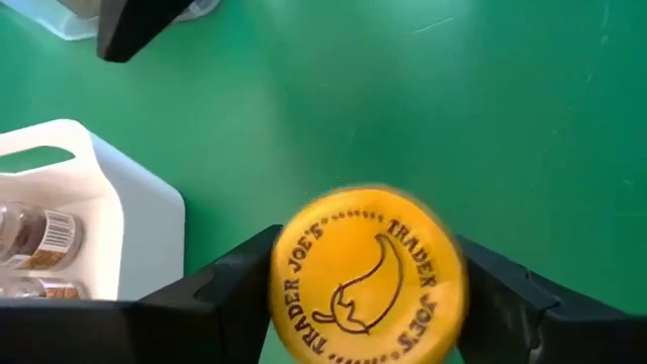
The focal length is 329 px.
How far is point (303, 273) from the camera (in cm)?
7.8
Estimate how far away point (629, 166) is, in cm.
16.5
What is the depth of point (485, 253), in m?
0.081
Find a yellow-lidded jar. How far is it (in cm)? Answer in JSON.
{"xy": [366, 275], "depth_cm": 7.6}
